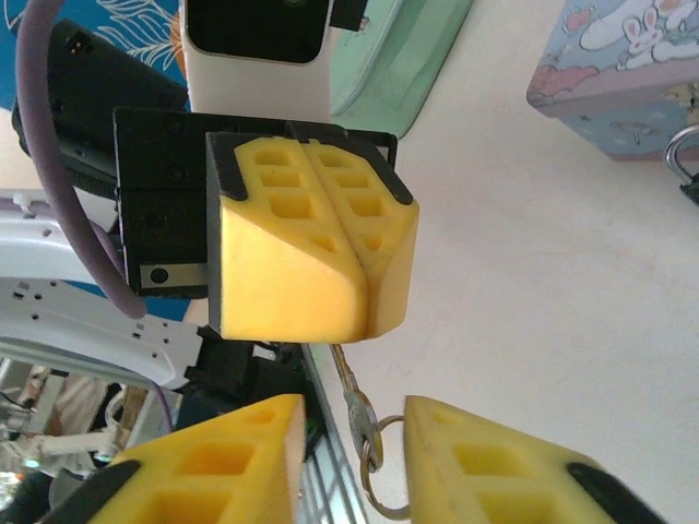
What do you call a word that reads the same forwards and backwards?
A palindrome
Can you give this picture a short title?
Two Grippers and a Ring of Keys
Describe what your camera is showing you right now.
I see a pale tabletop with a yellow and black gripper of another robot arm reaching over it, and my own yellow jaws at the bottom edge. Keys on a metal ring hang between the grippers, and a pastel box with rabbit artwork sits at the upper right beside a metal shackle with a dark body. A purple cable, white robot parts and a green object are on the left and at the top.
If I drew a straight line from the blue tin at (617, 76) to the padlock at (691, 193), how long would it be?
6.3 cm
Which of the two, point (570, 34) or the padlock at (691, 193), is further from the camera?
Point (570, 34)
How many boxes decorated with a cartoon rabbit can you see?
I can see one box decorated with a cartoon rabbit.
